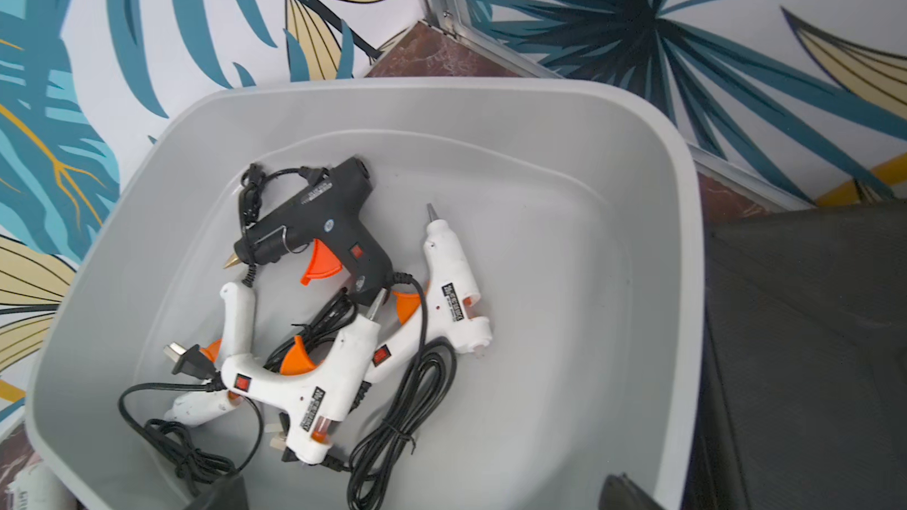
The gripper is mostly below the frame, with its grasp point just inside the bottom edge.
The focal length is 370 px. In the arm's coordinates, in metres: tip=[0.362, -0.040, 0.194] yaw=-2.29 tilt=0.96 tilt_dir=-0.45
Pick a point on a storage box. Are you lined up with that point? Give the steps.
Storage box: pixel (588, 279)
Spot straight below the gripper: (517, 485)
Error right in the image ≈ 0.064 m
Error up in the image ≈ 0.125 m
Image right, in the arm's axes = (cos(yaw), sin(yaw)) = (cos(-2.29), sin(-2.29)) = (-0.659, -0.752)
Image up, in the arm's axes = (-sin(yaw), cos(yaw)) = (0.752, -0.659)
Move = error right * image right + error up * image up = 0.064 * (-0.659, -0.752) + 0.125 * (0.752, -0.659) = (0.052, -0.131) m
Goal = tip + move = (0.362, -0.040) + (0.052, -0.131) = (0.414, -0.171) m
Length of the move = sqrt(0.052^2 + (-0.131)^2) = 0.141 m
Lined up (within 0.02 m)? 0.141 >= 0.02, so no
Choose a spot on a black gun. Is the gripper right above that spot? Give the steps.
Black gun: pixel (318, 227)
Spot straight below the gripper: (517, 485)
Error right in the image ≈ -0.149 m
Error up in the image ≈ 0.193 m
Image right, in the arm's axes = (cos(yaw), sin(yaw)) = (cos(-2.29), sin(-2.29)) = (-0.659, -0.752)
Image up, in the arm's axes = (-sin(yaw), cos(yaw)) = (0.752, -0.659)
Move = error right * image right + error up * image up = -0.149 * (-0.659, -0.752) + 0.193 * (0.752, -0.659) = (0.243, -0.015) m
Goal = tip + move = (0.362, -0.040) + (0.243, -0.015) = (0.605, -0.055) m
Length of the move = sqrt(0.243^2 + (-0.015)^2) = 0.243 m
Lined up (within 0.02 m)? 0.243 >= 0.02, so no
